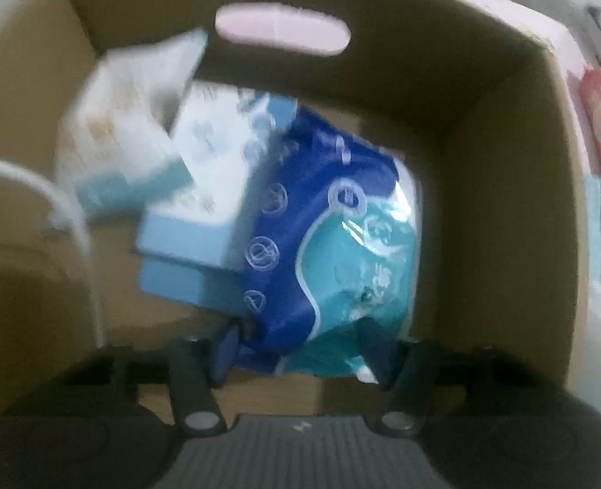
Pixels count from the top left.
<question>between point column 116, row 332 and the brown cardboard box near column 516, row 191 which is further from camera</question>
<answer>point column 116, row 332</answer>
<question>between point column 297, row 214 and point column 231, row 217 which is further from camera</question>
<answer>point column 231, row 217</answer>
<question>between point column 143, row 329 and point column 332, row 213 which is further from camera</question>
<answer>point column 143, row 329</answer>
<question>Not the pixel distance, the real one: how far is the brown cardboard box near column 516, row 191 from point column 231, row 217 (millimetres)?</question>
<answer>147 millimetres</answer>
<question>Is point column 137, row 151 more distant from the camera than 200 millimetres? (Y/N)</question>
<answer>N</answer>
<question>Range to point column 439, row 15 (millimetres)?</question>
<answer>122 millimetres</answer>
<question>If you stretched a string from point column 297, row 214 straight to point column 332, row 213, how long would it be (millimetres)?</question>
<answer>14 millimetres</answer>
